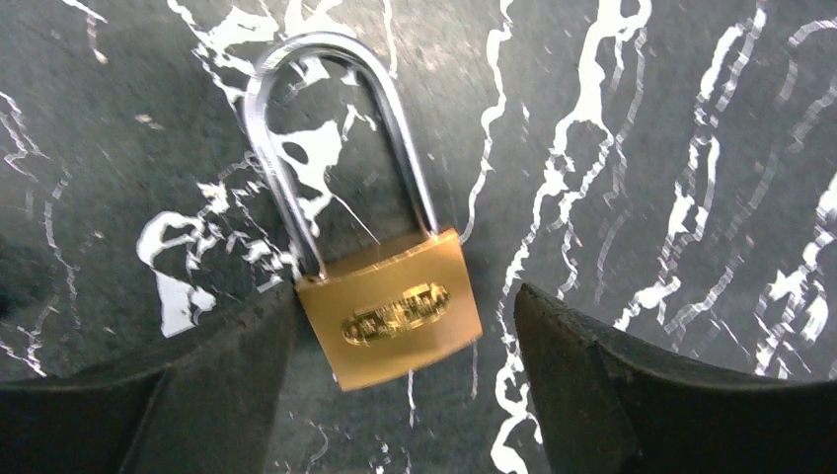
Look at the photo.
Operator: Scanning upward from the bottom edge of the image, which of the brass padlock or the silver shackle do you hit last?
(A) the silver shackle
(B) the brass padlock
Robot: (A) the silver shackle
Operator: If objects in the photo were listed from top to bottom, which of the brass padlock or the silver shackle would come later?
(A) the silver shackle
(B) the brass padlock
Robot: (B) the brass padlock
